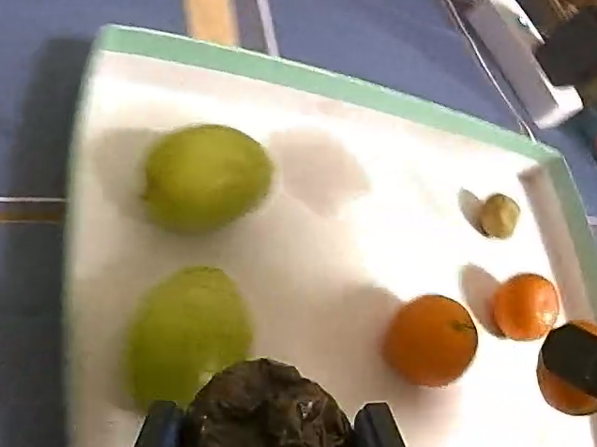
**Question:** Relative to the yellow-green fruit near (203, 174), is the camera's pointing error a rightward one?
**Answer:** Yes

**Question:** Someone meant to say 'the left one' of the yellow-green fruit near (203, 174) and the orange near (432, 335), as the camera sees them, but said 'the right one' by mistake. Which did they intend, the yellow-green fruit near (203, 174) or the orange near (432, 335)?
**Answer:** The yellow-green fruit

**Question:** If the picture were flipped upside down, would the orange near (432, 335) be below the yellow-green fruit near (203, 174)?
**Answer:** No

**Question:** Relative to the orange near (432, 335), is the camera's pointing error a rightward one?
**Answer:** No

